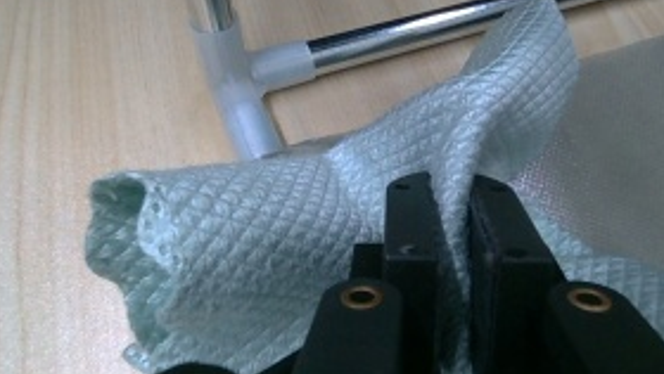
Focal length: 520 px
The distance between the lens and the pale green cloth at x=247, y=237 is 8 cm.
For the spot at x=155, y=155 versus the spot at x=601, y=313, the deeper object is the spot at x=155, y=155.
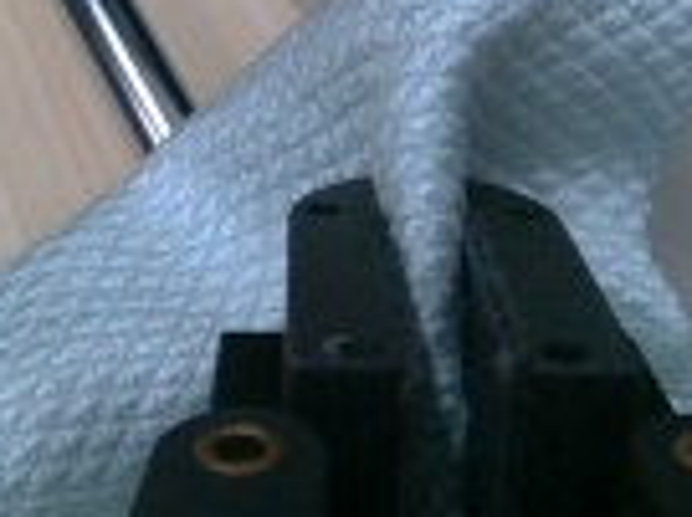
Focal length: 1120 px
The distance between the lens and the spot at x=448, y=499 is 9 cm.
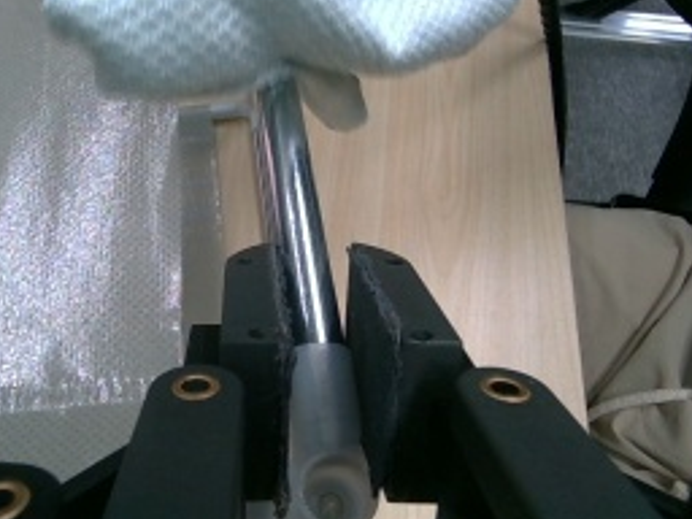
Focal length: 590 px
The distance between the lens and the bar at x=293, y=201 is 13 cm.
